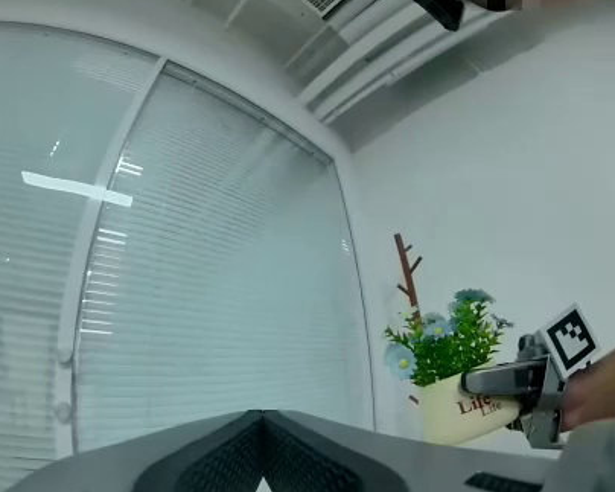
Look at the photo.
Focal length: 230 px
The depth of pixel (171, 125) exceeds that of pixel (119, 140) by 16 cm.
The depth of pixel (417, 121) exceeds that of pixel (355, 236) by 25 cm.
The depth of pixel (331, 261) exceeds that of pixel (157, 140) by 40 cm.
